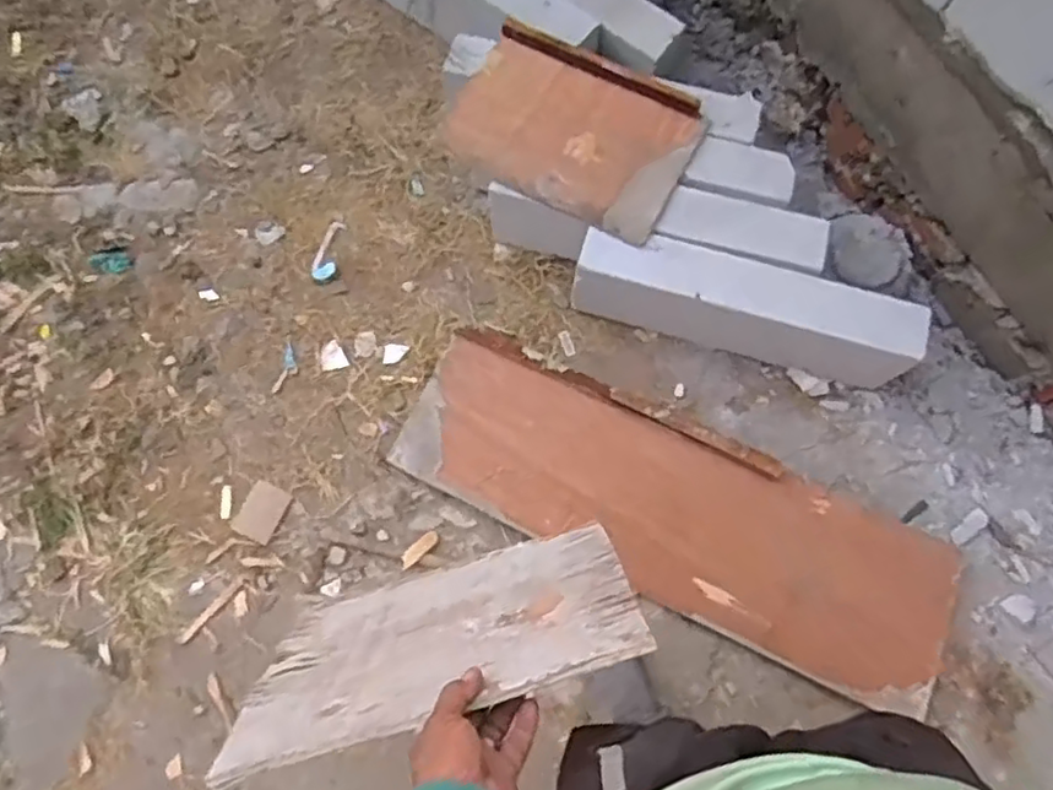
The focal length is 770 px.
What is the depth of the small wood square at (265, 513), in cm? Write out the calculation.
Endpoints: (277, 486), (245, 538)
Physical size: about 10.8 cm
Apparent size = sqrt((277 - 245)^2 + (538 - 486)^2) = 61 px
Distance from the camera = focal length * physical size / apparent size = 770 * 10.8 / 61 = 136.3 cm
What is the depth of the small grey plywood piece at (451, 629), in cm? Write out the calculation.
Endpoints: (206, 776), (651, 632)
Physical size: about 45.2 cm
Apparent size = sqrt((651 - 206)^2 + (776 - 632)^2) = 468 px
Distance from the camera = focal length * physical size / apparent size = 770 * 45.2 / 468 = 74.4 cm
